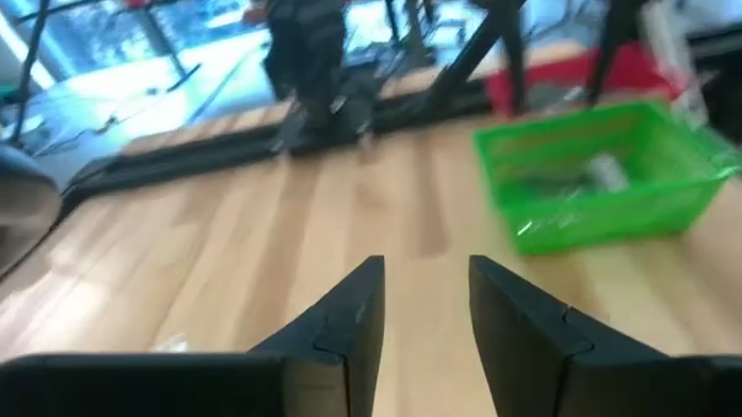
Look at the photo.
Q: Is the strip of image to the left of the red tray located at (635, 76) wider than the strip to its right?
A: yes
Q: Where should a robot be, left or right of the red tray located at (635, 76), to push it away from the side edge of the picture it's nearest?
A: right
